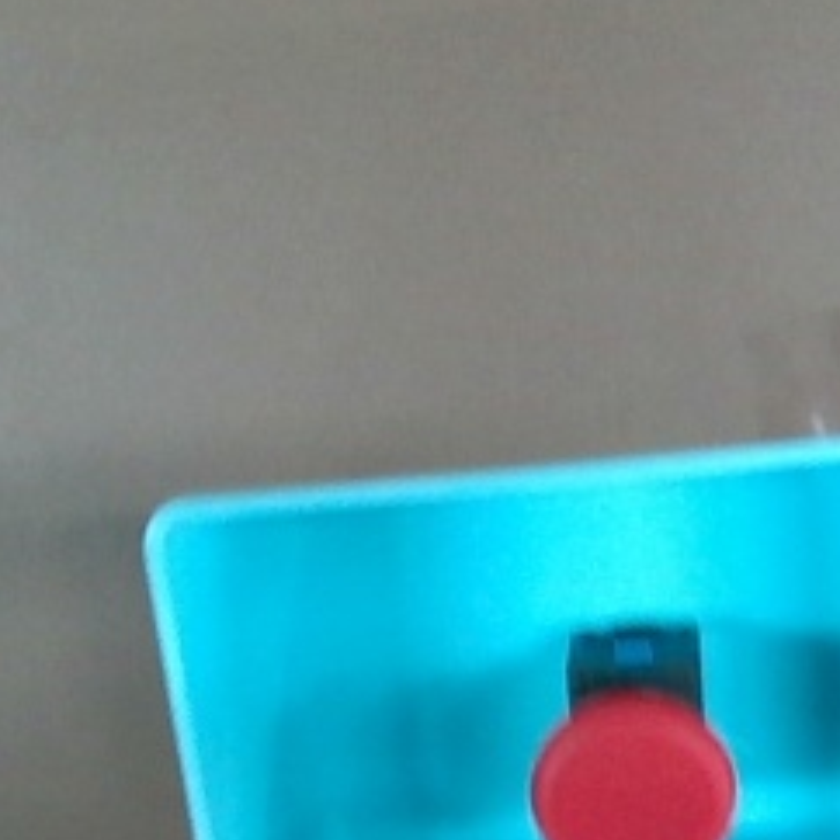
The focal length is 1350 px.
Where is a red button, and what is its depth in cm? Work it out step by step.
Pixel: (636, 782)
Edge pixels: (532, 791), (734, 791)
Size in pixels = 734 - 532 = 202 px
Physical size ≈ 3.9 cm
Depth = focal length * physical size / size in pixels = 1350 * 3.9 / 202 = 26.1 cm
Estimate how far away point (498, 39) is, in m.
0.302
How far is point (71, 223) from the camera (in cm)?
31.4
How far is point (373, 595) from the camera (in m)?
0.335
